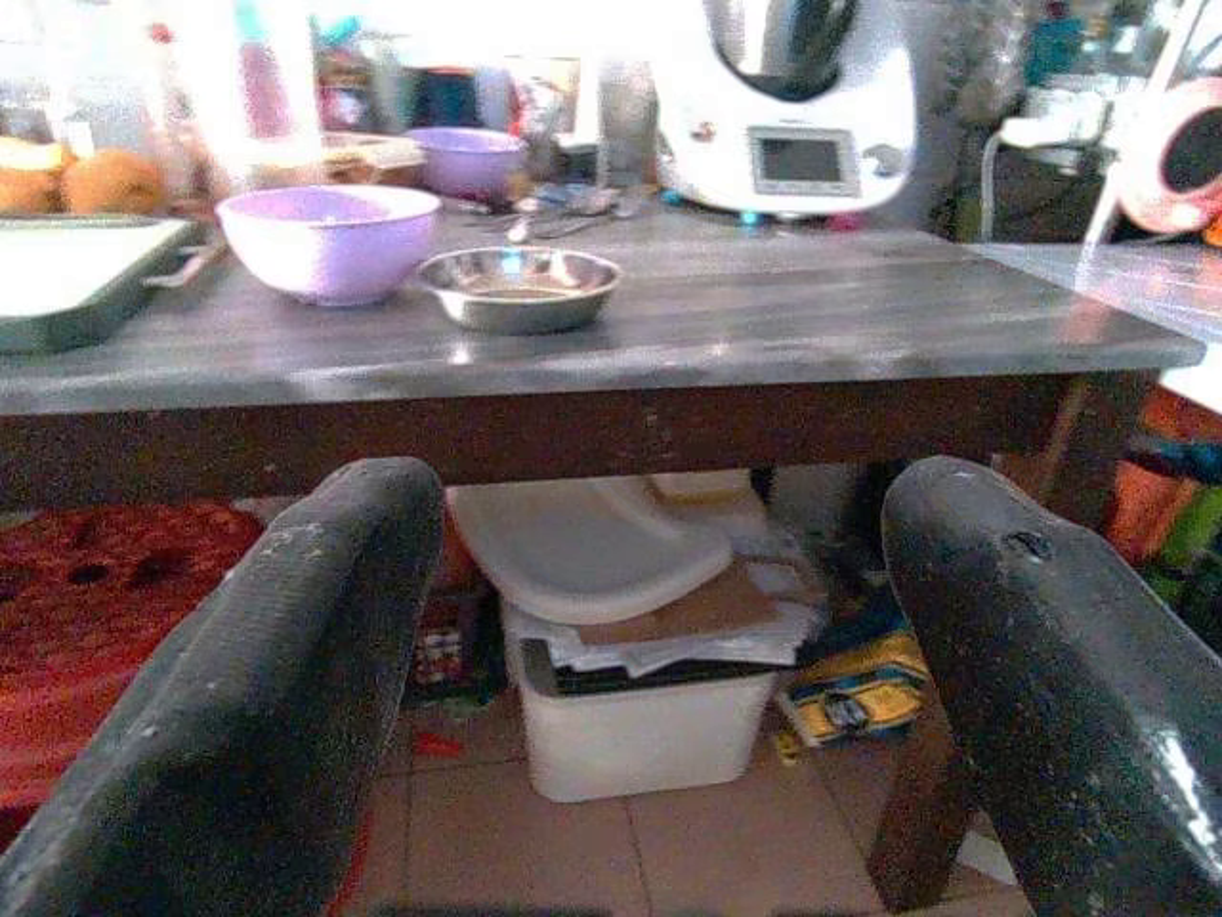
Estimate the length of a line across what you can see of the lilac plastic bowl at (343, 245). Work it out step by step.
Physical size ≈ 11.9 cm
Edge pixels: (231, 245), (430, 245)
Apparent size = 430 − 231 = 199 px
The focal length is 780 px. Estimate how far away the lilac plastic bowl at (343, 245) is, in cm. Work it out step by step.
Distance = focal length × physical size ÷ apparent size = 780 × 11.9 ÷ 199 = 46.6 cm
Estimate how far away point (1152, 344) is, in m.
0.505
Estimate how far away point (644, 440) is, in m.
0.477
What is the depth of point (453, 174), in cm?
83.3
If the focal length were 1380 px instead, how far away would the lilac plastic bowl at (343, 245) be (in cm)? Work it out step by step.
Distance = focal length × physical size ÷ apparent size = 1380 × 11.9 ÷ 199 = 82.5 cm
